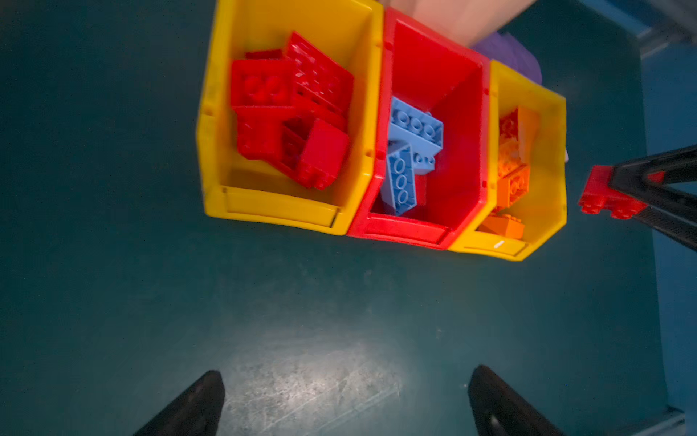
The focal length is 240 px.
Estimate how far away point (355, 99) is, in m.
0.217
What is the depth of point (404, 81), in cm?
26.4
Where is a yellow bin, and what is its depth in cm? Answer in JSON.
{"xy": [248, 193], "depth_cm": 19.2}
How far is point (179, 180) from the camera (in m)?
0.214
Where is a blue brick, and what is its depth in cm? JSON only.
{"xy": [398, 189], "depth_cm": 25.4}
